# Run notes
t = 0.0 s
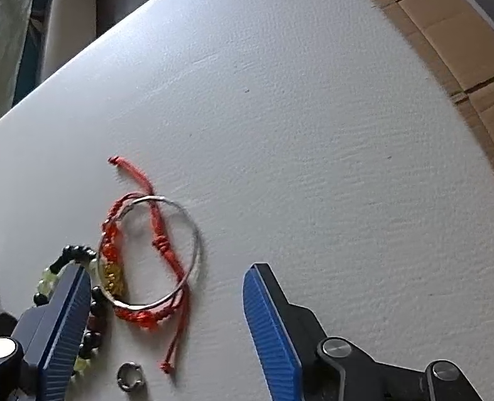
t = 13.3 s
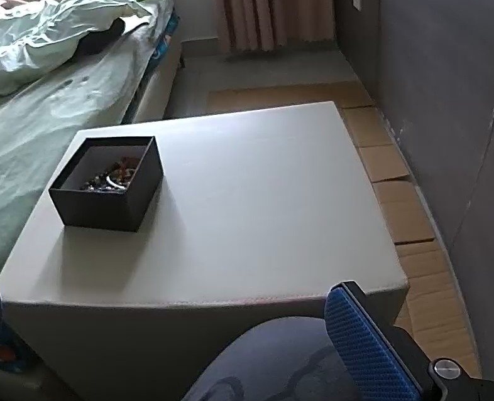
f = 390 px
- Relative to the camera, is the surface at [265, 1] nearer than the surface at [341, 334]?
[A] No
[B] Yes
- A
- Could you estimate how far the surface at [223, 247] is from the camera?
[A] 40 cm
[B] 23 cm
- A
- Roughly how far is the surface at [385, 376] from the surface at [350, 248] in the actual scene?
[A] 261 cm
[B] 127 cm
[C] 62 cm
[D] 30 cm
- D
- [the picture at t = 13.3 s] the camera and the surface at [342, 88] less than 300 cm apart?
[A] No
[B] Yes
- B
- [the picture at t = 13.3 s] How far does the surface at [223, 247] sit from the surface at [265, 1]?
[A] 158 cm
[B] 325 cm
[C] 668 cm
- A
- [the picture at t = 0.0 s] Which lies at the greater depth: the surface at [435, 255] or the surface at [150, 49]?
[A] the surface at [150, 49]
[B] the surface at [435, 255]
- A
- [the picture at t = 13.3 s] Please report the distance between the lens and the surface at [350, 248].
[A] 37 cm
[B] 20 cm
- A
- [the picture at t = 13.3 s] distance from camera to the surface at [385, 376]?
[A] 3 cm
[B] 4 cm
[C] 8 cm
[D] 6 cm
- C
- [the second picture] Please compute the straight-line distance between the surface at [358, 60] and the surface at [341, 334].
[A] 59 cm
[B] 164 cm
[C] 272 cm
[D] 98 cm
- B
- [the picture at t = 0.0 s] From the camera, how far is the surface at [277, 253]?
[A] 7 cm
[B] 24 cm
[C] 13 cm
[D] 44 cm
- C
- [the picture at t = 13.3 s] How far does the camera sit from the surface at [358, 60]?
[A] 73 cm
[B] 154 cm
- B
